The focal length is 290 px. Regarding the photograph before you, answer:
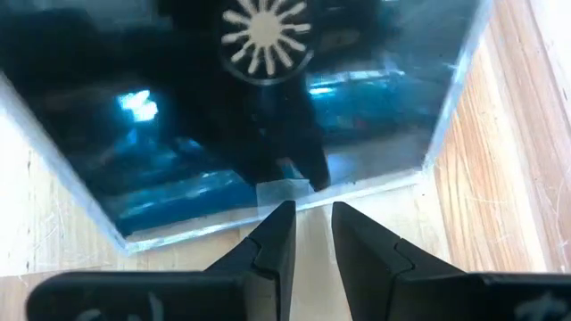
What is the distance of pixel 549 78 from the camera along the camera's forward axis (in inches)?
5.96

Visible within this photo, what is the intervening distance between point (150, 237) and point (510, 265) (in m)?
0.15

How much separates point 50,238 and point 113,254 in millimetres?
24

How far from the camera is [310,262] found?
0.12 meters

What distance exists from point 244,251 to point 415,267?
38mm

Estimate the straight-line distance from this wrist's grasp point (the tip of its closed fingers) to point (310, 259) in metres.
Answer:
0.02

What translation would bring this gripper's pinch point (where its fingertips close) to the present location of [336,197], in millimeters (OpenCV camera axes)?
(11, -4, 16)

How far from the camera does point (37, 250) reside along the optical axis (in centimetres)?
10.8

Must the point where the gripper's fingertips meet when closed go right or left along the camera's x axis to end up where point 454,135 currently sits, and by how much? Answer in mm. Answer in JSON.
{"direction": "right", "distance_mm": 69}

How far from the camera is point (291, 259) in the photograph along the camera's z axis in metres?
0.09

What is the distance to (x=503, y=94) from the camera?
14.6 centimetres

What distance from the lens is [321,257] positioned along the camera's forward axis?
119mm

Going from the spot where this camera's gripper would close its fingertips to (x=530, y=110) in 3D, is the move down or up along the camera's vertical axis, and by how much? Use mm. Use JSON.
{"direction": "up", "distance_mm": 45}

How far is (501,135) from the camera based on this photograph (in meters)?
0.14

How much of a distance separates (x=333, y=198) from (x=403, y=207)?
0.104 ft

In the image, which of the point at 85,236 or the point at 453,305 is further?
the point at 85,236

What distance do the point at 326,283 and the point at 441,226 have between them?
56mm

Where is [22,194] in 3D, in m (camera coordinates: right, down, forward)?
(-0.102, 0.012, 0.111)

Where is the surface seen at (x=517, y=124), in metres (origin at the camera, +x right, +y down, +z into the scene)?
(0.115, -0.019, 0.143)

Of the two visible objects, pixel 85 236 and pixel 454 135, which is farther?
pixel 454 135

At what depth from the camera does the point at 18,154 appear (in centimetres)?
11.5

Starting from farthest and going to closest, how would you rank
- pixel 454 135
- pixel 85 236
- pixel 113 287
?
pixel 454 135 > pixel 85 236 > pixel 113 287

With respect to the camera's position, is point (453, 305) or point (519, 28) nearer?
point (453, 305)

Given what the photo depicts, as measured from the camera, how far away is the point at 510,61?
0.15 meters

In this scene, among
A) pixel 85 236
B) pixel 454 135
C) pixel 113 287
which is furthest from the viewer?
pixel 454 135

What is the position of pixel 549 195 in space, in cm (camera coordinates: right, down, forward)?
(12.4, 1.6, 13.6)

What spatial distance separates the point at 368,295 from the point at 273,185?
5.4 centimetres
